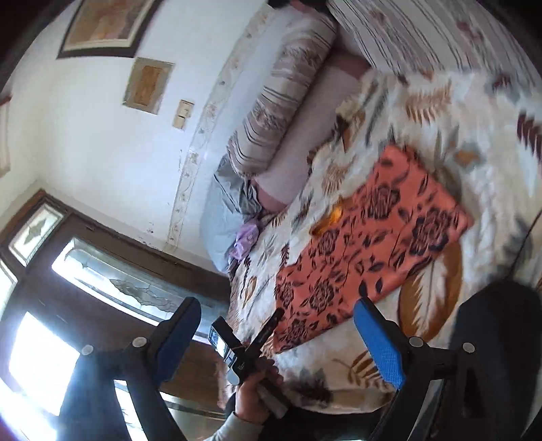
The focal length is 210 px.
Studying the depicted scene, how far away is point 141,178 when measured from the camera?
1.174 meters

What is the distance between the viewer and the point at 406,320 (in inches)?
8.90

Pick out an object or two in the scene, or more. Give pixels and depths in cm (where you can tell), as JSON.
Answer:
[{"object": "dark chair", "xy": [491, 339]}, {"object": "garment", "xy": [369, 244], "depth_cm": 31.7}, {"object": "blanket", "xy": [440, 112]}, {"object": "window", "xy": [112, 288]}]

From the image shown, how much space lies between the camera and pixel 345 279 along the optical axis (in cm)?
33.8

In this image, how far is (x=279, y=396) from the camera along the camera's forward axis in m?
0.290

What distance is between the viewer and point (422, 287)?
0.224 metres

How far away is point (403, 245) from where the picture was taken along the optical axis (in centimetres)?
25.0

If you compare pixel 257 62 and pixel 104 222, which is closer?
pixel 257 62

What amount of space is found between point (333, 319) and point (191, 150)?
1.150m

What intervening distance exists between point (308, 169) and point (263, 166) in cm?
18.7

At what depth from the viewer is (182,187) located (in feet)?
4.034

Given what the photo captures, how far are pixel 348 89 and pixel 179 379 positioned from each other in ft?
5.420

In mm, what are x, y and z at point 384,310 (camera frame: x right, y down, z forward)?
(165, 107, 269)

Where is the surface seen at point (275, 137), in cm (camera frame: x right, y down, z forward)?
(0.4, -38.4, 72.5)

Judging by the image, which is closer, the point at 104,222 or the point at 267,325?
the point at 267,325

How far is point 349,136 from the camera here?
0.597 meters

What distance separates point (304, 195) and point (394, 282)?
0.575 meters

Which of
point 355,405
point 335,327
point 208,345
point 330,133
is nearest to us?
point 355,405
